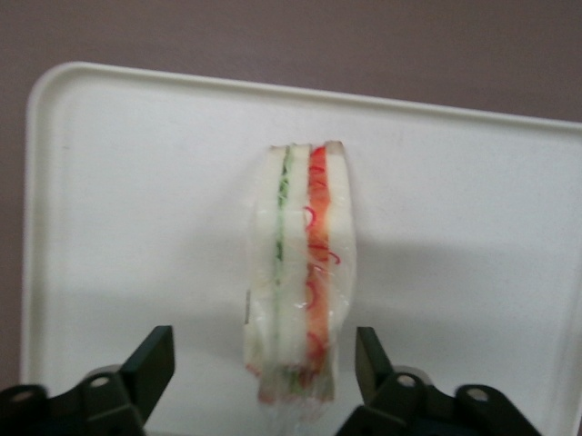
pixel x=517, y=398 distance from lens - 0.246 m
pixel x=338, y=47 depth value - 0.220 m
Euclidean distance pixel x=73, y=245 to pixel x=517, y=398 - 0.325 m
